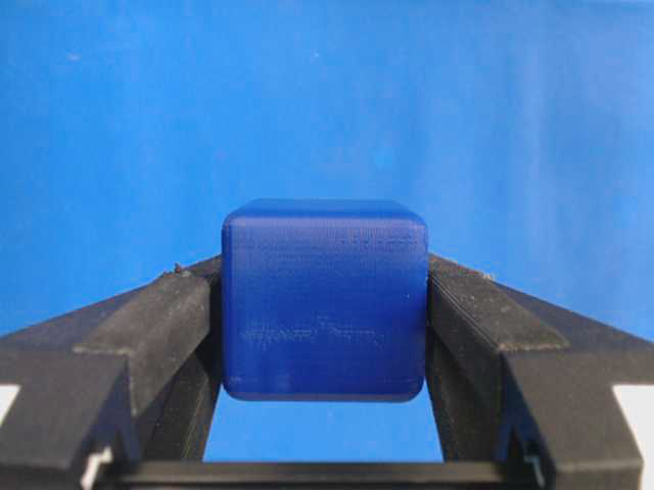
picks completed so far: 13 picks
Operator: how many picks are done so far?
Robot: 13 picks
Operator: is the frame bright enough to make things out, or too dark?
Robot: It's bright enough to make things out clearly.
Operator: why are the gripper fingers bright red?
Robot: They aren't red, the gripper fingers are black.
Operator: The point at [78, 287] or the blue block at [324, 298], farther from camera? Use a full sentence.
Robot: Of the point at [78, 287] and the blue block at [324, 298], the one farther from the camera is the point at [78, 287].
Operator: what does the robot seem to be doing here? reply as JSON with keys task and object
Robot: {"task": "gripping or holding an object", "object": "blue block"}
